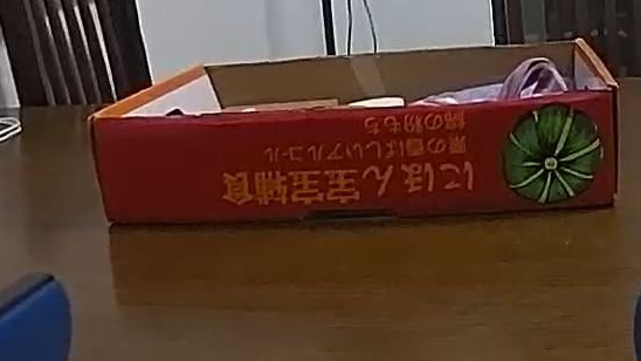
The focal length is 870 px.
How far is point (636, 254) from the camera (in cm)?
41.9
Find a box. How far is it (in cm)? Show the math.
Location: (180, 150)
Edge pixels: (94, 150), (615, 122)
Size in the image = √((615 - 94)² + (150 - 122)²) = 522 px
Real size ≈ 32.0 cm
Distance from the camera = focal length × real size / size in the image = 870 × 32.0 / 522 = 53.3 cm
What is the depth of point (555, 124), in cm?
48.7
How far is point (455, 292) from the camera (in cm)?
40.1
